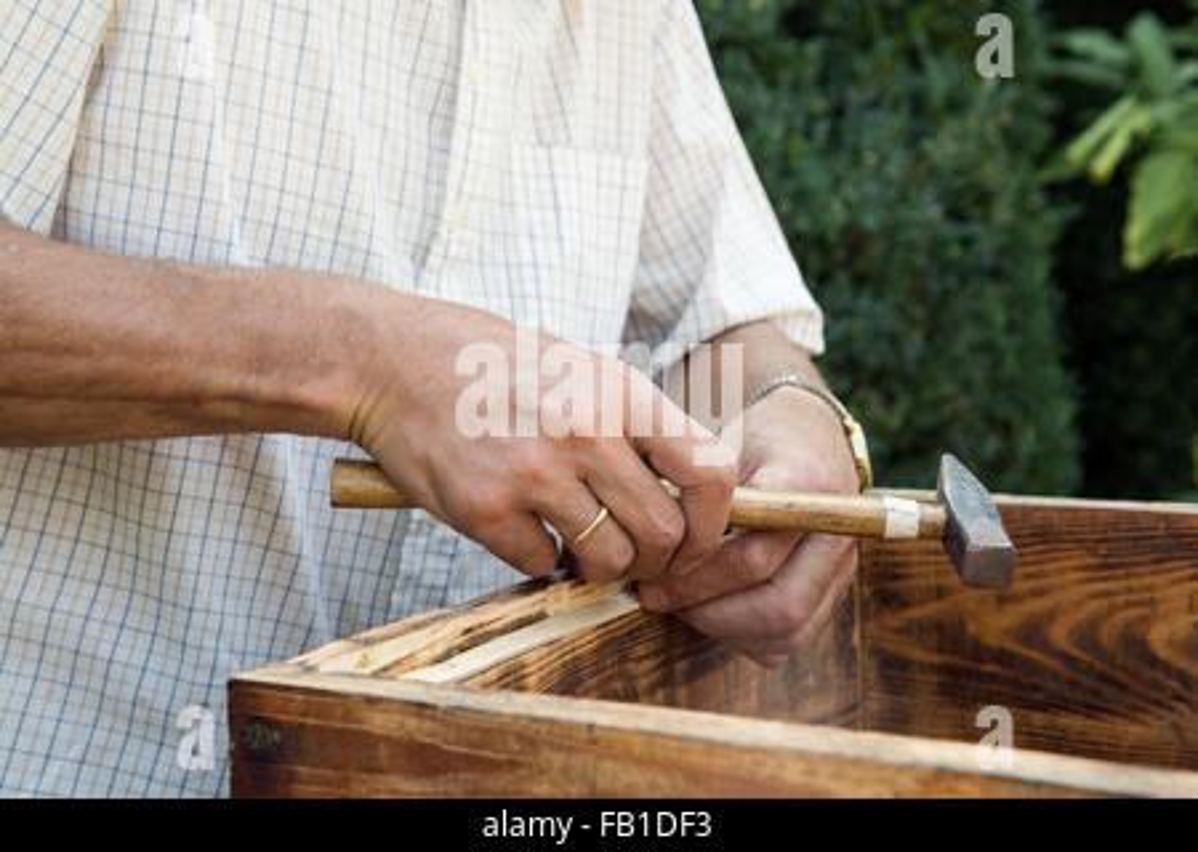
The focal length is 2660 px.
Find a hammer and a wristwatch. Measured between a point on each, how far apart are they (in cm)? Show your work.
Hammer: at (805, 512), depth ~ 106.2 cm
Wristwatch: at (839, 414), depth ~ 123.3 cm
Difference in the image plane ~ 5.0 cm
Depth difference = 123.3 - 106.2 = 17.1 cm
Straight-line distance = sqrt(difference in the image plane**2 + depth difference**2) = sqrt(5.0**2 + 17.1**2) = 17.8 cm
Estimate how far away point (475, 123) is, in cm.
118.8
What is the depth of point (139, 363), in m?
1.008
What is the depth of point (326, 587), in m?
1.160
